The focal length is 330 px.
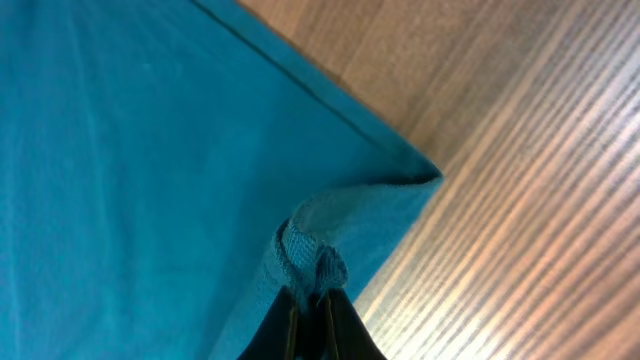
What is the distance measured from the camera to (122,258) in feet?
0.852

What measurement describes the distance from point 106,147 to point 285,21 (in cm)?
16.7

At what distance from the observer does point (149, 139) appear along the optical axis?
0.232 metres

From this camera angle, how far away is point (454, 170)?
0.581 ft

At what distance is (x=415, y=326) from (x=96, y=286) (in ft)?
0.852

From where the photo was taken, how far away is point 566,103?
15.7 centimetres

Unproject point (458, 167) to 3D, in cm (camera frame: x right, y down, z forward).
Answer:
(7.7, -0.6, 17.6)

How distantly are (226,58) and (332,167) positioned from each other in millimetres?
97

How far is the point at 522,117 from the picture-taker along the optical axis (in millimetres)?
163

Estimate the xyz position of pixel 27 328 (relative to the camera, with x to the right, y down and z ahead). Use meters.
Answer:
(-0.280, 0.145, 0.312)

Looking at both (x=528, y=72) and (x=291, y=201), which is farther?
(x=291, y=201)

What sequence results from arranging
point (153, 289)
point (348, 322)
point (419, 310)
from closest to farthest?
1. point (348, 322)
2. point (419, 310)
3. point (153, 289)

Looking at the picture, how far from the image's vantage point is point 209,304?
0.242 m

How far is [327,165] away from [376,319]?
0.334 feet

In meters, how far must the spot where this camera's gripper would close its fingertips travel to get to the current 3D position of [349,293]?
0.117

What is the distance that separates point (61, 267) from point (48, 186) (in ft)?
0.239

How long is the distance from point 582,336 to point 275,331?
0.193 metres

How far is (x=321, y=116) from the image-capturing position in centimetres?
19.3

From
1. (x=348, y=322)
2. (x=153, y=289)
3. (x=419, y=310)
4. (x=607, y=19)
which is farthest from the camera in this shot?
(x=153, y=289)

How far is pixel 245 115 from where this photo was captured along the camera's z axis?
20.7cm

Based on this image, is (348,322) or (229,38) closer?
(348,322)

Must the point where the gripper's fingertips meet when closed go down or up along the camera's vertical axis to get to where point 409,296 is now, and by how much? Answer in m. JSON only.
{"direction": "down", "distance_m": 0.036}

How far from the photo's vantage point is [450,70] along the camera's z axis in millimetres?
170

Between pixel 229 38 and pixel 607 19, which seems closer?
pixel 607 19

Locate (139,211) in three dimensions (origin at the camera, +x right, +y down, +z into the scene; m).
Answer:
(-0.135, 0.025, 0.246)

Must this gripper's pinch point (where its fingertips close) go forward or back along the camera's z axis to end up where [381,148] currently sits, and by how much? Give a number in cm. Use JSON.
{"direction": "forward", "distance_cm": 9.1}

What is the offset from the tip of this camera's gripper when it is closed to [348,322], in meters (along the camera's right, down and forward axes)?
(0.007, -0.005, -0.027)
